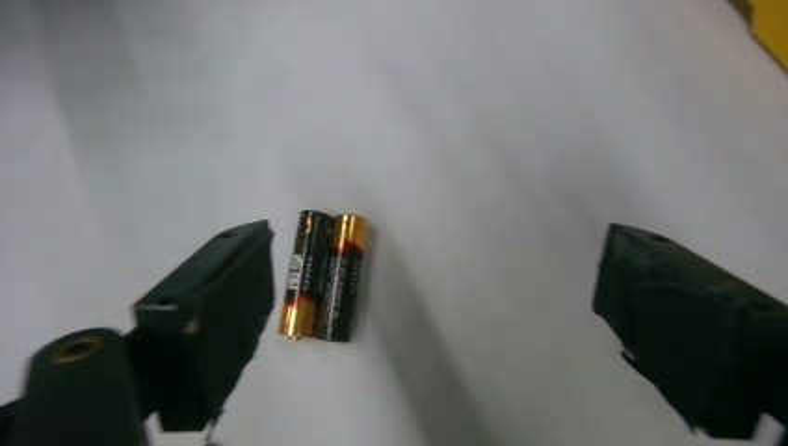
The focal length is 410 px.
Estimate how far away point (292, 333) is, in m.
0.15
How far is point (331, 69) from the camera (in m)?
0.20
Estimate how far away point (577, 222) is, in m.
0.17
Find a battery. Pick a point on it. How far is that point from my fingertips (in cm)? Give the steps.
Where the fingertips would meet: at (425, 246), depth ~ 11.2 cm
Battery: at (305, 290), depth ~ 15.4 cm
Forward = object depth - fingertip depth = 15.4 - 11.2 = 4.2 cm
Right of the fingertips ~ -4.2 cm
Down from the fingertips ~ 1.9 cm
Total distance = sqrt(forward**2 + right**2 + down**2) = sqrt(4.2**2 + (-4.2)**2 + 1.9**2) = 6.2 cm
